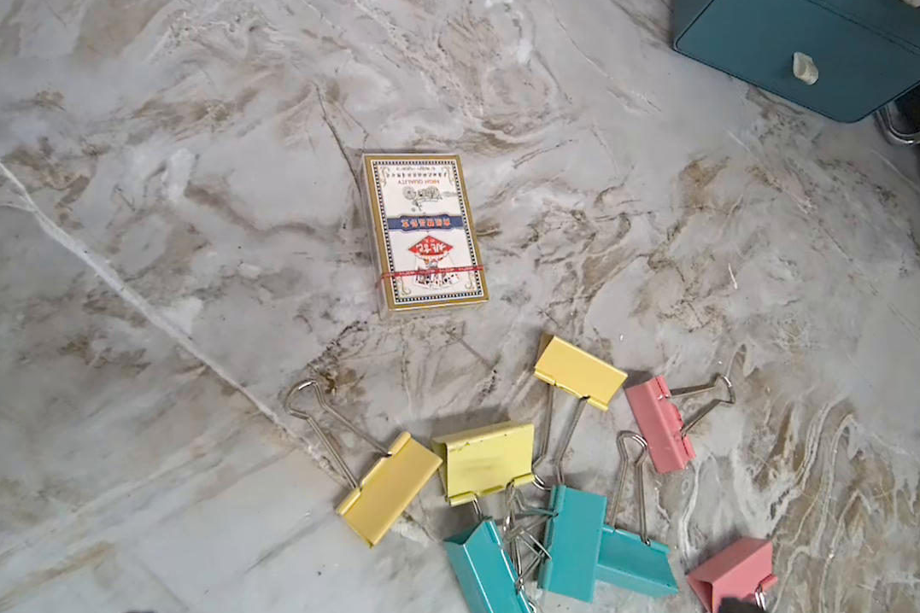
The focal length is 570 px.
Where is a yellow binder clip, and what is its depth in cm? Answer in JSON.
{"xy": [395, 480], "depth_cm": 28.5}
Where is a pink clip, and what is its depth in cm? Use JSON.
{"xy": [736, 576], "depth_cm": 32.3}
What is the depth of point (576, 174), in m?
0.39
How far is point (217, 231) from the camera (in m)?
0.30
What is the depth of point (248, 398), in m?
0.28
